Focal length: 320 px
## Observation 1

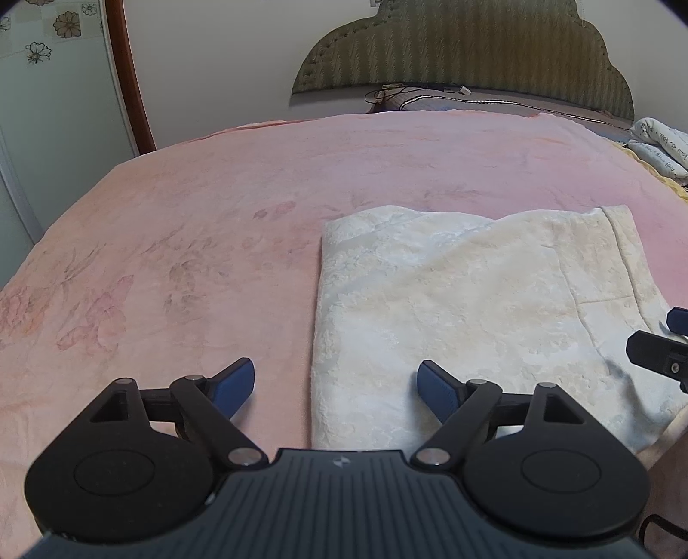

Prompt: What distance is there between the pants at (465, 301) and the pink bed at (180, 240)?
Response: 28.4cm.

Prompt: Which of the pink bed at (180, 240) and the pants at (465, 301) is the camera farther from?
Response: The pink bed.

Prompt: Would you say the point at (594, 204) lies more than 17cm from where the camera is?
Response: Yes.

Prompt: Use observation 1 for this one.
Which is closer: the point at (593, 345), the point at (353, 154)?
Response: The point at (593, 345).

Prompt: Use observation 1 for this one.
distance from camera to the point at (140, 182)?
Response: 46.3cm.

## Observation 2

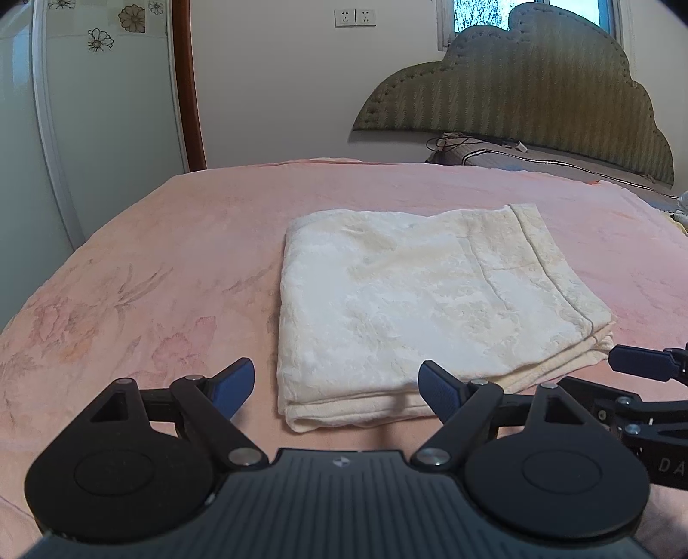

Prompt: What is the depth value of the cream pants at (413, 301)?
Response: 24.6cm.

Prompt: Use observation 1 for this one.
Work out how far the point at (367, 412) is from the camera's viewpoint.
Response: 14.6cm.

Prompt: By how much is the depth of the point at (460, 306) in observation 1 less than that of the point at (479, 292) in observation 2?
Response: 6.5cm.

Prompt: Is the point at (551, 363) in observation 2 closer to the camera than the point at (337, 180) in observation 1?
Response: Yes.

